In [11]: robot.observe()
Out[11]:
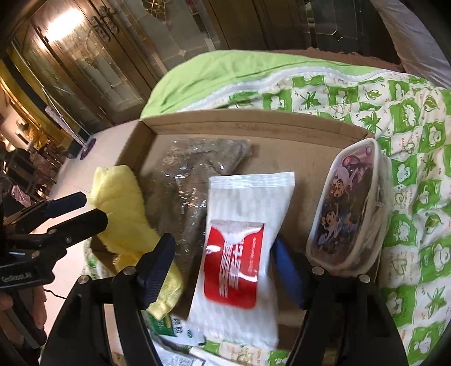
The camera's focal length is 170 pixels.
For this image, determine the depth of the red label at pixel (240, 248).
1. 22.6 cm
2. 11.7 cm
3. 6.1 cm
2

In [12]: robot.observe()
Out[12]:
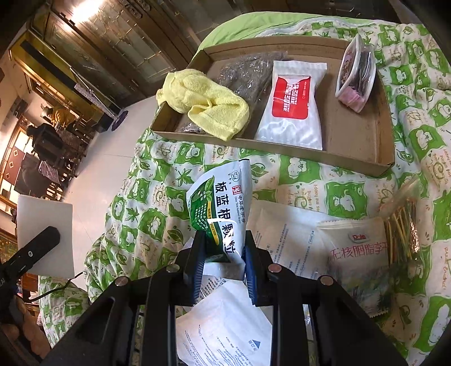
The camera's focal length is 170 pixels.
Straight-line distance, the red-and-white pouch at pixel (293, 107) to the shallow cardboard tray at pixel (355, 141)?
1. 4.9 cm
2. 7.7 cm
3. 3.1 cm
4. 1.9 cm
2

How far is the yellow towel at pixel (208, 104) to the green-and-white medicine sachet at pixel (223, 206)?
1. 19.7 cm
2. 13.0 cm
2

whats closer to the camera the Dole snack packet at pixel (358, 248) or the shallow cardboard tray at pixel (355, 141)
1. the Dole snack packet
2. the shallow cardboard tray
1

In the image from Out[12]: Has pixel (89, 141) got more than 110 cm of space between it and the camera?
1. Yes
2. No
1

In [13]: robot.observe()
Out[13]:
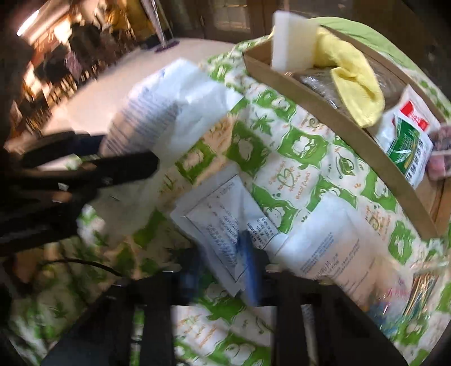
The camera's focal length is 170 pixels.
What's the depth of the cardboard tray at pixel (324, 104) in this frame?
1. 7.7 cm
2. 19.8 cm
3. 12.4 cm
3

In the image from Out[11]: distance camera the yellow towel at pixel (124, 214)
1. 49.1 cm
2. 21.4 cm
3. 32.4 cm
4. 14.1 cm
4

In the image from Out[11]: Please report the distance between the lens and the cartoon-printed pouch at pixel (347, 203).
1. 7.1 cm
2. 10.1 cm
2

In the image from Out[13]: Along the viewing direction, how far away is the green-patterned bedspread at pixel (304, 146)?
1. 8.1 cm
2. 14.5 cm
2

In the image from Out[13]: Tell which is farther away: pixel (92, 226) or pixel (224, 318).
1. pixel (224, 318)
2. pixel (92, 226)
2

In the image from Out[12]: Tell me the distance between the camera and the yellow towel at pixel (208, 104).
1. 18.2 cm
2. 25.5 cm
1

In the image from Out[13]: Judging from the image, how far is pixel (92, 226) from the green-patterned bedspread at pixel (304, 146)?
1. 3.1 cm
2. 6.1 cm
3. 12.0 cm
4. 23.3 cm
4

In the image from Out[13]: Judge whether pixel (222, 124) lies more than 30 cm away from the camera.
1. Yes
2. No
2

